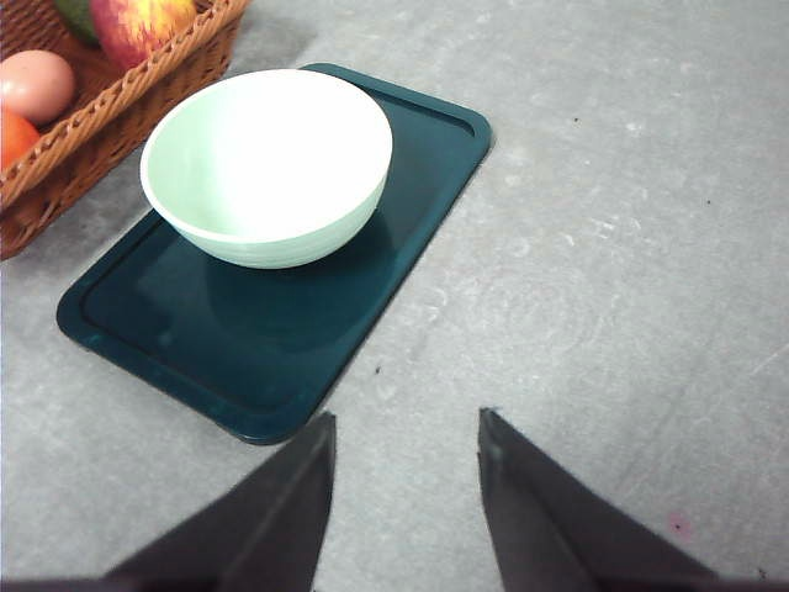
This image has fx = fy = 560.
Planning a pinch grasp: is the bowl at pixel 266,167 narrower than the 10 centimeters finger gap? No.
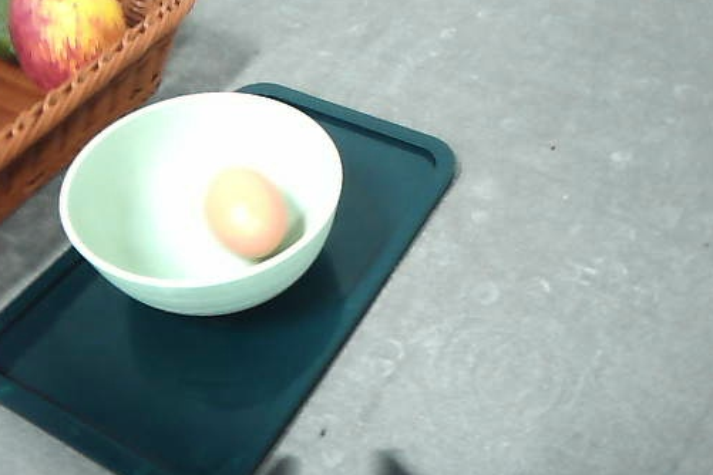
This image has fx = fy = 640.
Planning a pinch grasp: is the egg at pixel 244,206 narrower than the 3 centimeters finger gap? No.
